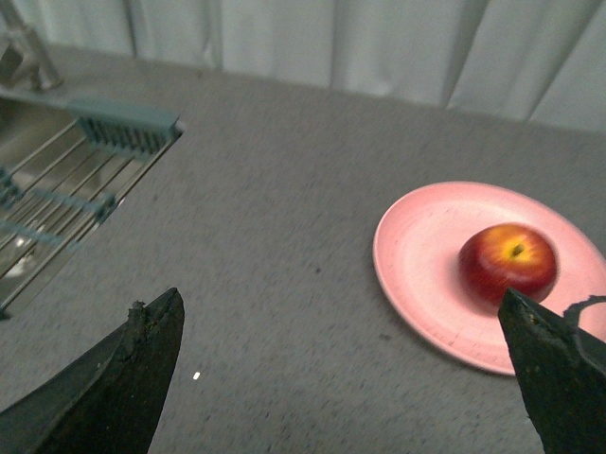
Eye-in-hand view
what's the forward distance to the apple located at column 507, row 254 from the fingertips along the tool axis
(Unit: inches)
7.4 in
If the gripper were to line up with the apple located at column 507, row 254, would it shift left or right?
Right
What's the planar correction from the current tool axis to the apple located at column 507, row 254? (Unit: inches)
6.5 in right, 4.3 in down
